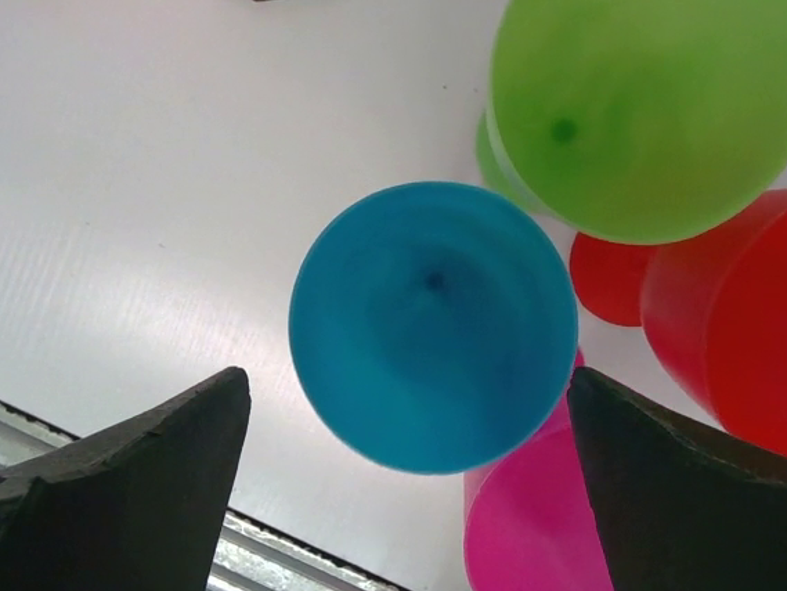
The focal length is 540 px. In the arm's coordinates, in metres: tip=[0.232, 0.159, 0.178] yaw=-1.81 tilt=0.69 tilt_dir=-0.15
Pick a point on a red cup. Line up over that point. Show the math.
Red cup: at (746, 301)
Where the gripper would land: (425, 303)
Error right in the picture ~ 0.093 m
Error up in the picture ~ 0.021 m
Picture right, in the arm's axes = (cos(yaw), sin(yaw)) = (cos(-1.81), sin(-1.81)) = (-0.237, -0.972)
Picture up, in the arm's axes = (-sin(yaw), cos(yaw)) = (0.972, -0.237)
Move = error right * picture right + error up * picture up = 0.093 * (-0.237, -0.972) + 0.021 * (0.972, -0.237) = (-0.002, -0.095) m
New position = tip + move = (0.232, 0.159) + (-0.002, -0.095) = (0.230, 0.064) m
Distance to move = sqrt((-0.002)**2 + (-0.095)**2) = 0.095 m
Already lined up (within 0.02 m)? 0.095 >= 0.02, so no
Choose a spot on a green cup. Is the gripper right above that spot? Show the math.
Green cup: at (681, 101)
Where the gripper would land: (425, 303)
Error right in the picture ~ 0.087 m
Error up in the picture ~ 0.080 m
Picture right, in the arm's axes = (cos(yaw), sin(yaw)) = (cos(-1.81), sin(-1.81)) = (-0.237, -0.972)
Picture up, in the arm's axes = (-sin(yaw), cos(yaw)) = (0.972, -0.237)
Move = error right * picture right + error up * picture up = 0.087 * (-0.237, -0.972) + 0.080 * (0.972, -0.237) = (0.057, -0.104) m
New position = tip + move = (0.232, 0.159) + (0.057, -0.104) = (0.289, 0.055) m
Distance to move = sqrt(0.057**2 + (-0.104)**2) = 0.119 m
Lined up (within 0.02 m)? 0.119 >= 0.02, so no
